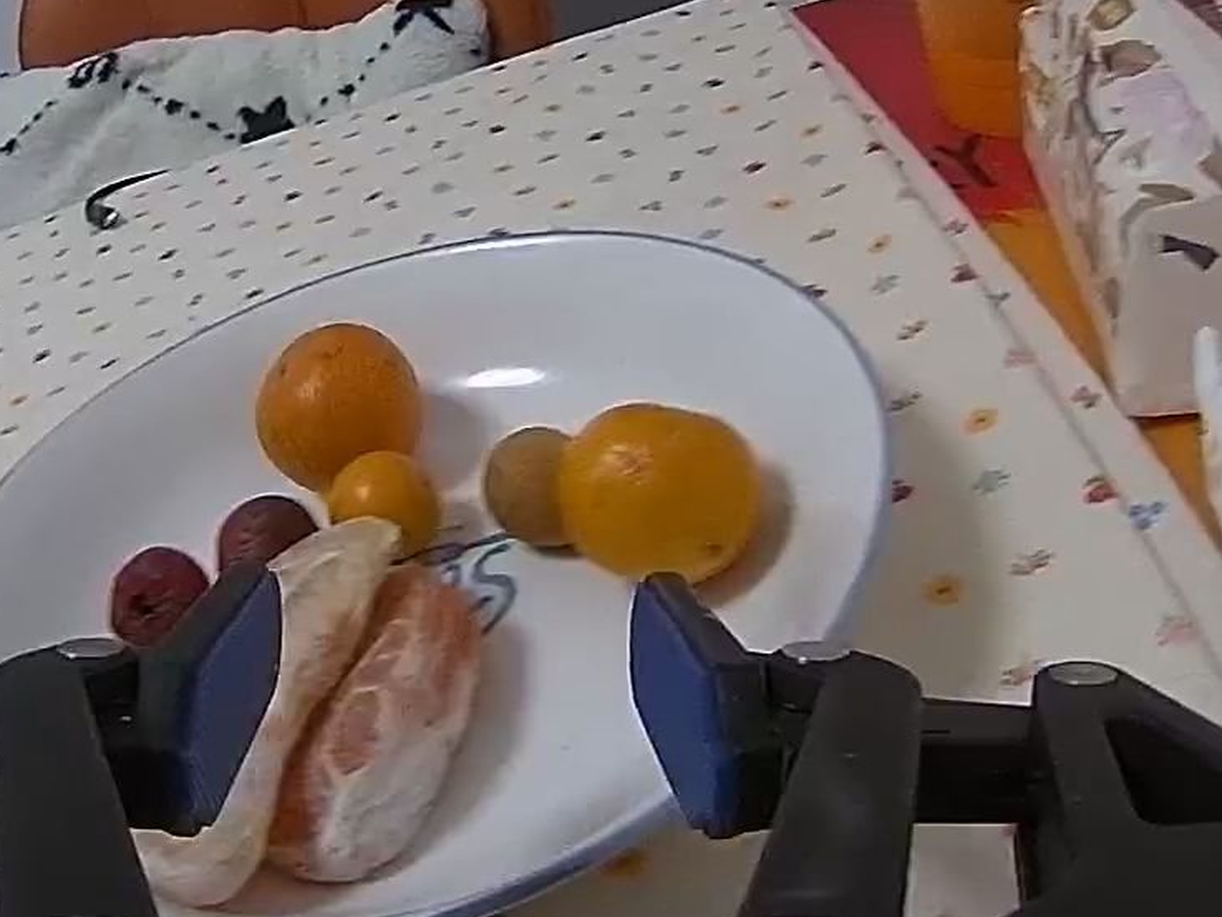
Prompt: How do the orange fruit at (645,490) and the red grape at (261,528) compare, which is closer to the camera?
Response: orange fruit

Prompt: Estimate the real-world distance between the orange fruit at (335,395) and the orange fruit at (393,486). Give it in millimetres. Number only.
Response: 29

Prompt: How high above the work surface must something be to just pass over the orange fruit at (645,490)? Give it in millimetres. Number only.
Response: 40

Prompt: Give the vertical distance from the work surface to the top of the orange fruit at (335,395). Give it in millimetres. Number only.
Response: 42

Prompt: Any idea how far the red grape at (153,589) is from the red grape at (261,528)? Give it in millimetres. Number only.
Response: 27

